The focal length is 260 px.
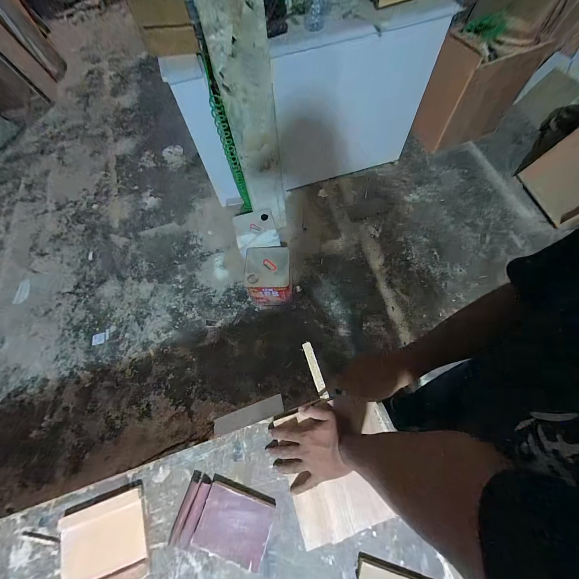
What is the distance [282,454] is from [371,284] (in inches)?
46.29

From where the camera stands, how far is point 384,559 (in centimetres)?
44.3

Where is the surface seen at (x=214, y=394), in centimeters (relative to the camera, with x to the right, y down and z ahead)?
(-38.9, 54.6, 133.7)

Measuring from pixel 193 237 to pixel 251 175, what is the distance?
628 mm

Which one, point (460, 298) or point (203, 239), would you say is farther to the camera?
point (203, 239)

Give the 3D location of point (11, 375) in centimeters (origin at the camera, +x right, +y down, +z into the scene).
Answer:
(-155.9, 48.1, 144.1)

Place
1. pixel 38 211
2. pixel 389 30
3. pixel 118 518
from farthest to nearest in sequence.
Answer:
pixel 38 211, pixel 389 30, pixel 118 518

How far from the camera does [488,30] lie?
4.947 feet

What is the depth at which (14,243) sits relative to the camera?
178.8cm

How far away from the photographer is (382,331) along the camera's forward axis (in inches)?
55.44

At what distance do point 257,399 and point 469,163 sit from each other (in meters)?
2.144

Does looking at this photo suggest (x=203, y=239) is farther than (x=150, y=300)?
Yes

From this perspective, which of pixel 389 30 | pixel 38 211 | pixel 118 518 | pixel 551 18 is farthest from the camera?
pixel 38 211

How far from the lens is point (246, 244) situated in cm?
136.6

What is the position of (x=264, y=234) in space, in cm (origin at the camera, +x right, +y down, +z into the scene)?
(-13.9, -29.8, 139.6)

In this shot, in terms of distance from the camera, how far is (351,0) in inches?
46.36

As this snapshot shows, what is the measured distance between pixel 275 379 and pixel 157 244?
119.5 cm

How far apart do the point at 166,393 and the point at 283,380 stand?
2.010 feet

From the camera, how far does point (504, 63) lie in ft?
4.636

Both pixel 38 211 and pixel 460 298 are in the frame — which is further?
pixel 38 211

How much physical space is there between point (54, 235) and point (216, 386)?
159.5 centimetres

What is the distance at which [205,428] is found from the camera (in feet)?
4.127

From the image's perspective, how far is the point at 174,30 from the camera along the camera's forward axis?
1119 mm
